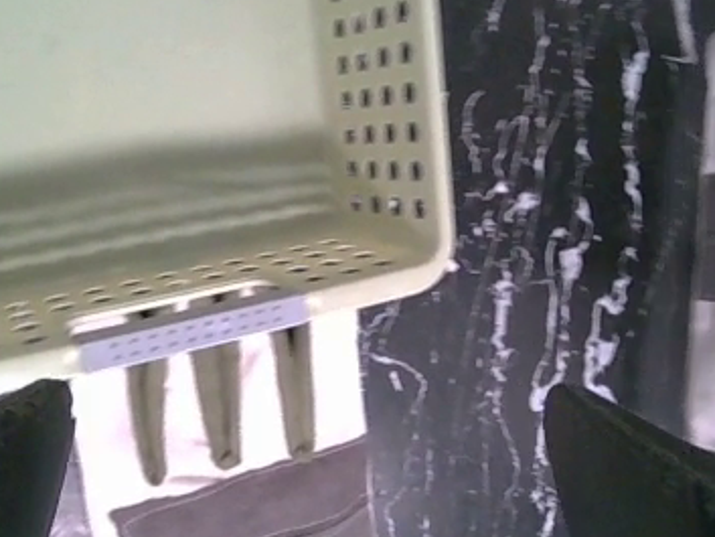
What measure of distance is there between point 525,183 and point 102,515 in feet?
0.875

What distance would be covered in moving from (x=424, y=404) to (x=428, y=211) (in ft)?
0.460

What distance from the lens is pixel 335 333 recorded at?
372mm

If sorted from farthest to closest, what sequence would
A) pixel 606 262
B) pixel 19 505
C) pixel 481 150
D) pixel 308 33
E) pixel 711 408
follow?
pixel 711 408 → pixel 606 262 → pixel 481 150 → pixel 308 33 → pixel 19 505

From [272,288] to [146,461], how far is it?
100 mm

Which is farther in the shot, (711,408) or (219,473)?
(711,408)

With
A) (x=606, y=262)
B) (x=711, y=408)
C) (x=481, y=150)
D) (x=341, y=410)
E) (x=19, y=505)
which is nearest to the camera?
(x=19, y=505)

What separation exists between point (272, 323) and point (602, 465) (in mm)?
170

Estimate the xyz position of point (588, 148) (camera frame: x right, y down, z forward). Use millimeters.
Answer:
(126, -65, 445)

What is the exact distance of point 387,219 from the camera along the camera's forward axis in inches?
13.10

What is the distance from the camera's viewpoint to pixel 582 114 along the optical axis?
440 mm

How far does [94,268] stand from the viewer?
0.323 metres

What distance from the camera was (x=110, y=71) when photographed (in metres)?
0.316

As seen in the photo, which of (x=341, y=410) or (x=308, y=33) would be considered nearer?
(x=308, y=33)

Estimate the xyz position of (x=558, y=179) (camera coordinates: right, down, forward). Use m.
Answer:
(0.108, -0.048, 0.437)

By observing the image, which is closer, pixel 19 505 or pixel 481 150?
pixel 19 505

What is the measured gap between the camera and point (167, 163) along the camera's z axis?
332 millimetres

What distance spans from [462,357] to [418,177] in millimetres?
142

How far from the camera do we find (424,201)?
0.309m

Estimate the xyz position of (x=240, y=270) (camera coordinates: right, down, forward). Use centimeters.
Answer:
(-4.8, 0.1, 31.9)

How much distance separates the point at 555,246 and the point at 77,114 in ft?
0.854

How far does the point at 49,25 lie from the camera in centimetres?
30.3

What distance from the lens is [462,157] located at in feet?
1.332
